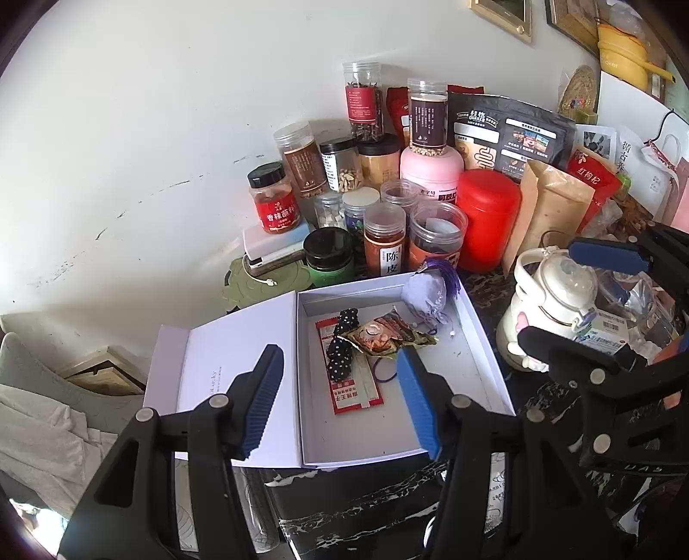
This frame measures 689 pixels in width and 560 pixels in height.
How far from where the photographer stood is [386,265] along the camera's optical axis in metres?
0.391

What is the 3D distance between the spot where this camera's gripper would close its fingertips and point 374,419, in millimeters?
209

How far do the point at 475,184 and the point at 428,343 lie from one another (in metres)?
0.235

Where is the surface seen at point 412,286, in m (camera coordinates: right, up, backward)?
(0.097, -0.012, -0.351)

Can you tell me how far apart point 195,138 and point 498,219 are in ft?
1.575

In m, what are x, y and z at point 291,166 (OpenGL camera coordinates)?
(-0.078, 0.175, -0.386)

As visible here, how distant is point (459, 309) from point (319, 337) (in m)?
0.205

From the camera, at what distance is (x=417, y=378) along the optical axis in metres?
0.095

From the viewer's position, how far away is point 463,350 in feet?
1.070

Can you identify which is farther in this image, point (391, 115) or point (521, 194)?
point (391, 115)

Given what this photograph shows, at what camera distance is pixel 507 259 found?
0.388m

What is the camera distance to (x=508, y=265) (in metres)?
0.385

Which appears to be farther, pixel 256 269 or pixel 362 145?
pixel 256 269

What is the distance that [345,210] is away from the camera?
0.407 metres

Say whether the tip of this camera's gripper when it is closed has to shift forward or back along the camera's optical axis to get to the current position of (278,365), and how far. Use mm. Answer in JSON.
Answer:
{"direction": "back", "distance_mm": 19}

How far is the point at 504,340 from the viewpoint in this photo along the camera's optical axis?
0.948ft

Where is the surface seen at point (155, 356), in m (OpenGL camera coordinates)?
(-0.310, -0.131, -0.350)

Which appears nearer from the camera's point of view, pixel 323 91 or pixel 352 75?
pixel 352 75

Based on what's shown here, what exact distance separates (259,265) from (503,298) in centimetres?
42.5

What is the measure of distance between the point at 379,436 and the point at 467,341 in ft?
0.575

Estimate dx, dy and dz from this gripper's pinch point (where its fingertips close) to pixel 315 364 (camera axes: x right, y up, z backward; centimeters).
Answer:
(-3.4, -8.3, -21.3)

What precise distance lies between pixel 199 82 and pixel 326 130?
0.234m

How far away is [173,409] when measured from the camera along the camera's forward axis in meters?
0.309

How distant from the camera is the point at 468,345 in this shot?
12.91 inches

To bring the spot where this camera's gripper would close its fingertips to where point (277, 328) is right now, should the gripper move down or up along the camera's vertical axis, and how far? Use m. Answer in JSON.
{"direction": "down", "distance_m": 0.031}
